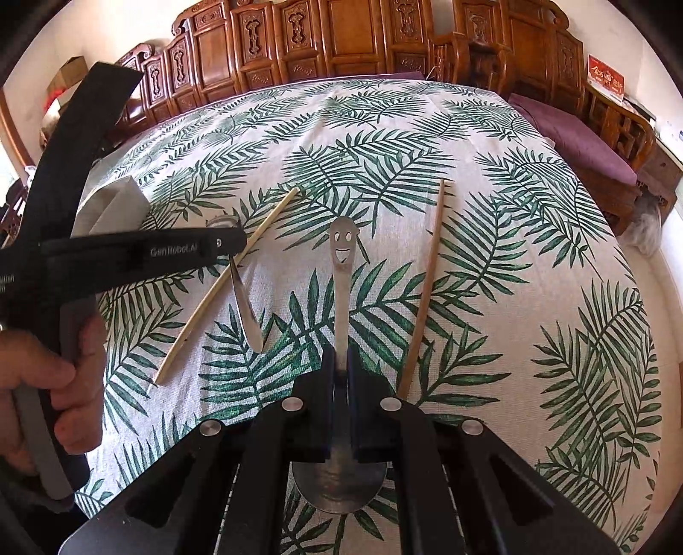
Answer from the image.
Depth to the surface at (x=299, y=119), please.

around 32.6 centimetres

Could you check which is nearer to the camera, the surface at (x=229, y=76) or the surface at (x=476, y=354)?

the surface at (x=476, y=354)

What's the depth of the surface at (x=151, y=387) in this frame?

around 13.7 centimetres

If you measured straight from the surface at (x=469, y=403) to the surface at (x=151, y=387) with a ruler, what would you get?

around 19.8 centimetres

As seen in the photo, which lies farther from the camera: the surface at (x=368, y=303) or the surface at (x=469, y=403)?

the surface at (x=368, y=303)

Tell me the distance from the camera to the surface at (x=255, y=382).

around 13.6 centimetres

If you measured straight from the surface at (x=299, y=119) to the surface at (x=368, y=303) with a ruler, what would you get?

around 31.7 centimetres

